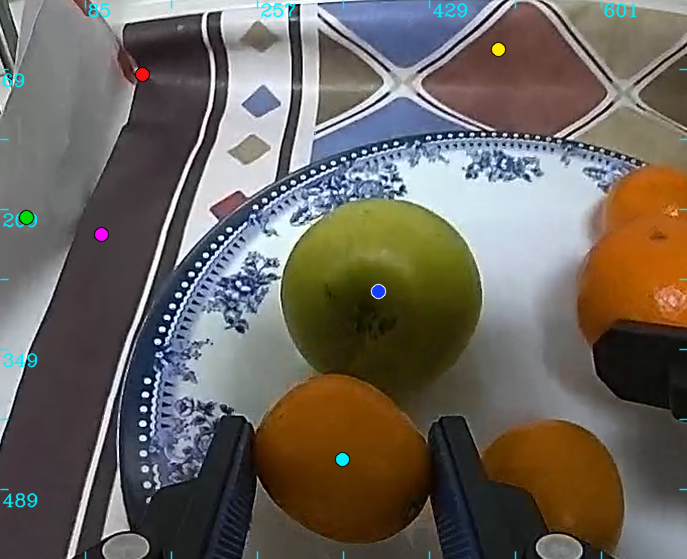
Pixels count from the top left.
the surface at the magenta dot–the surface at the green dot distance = 3.2 cm
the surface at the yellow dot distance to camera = 26.2 cm
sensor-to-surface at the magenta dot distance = 21.6 cm
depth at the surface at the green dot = 19.0 cm
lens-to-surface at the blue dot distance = 13.9 cm
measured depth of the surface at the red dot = 27.0 cm
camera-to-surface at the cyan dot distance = 10.5 cm
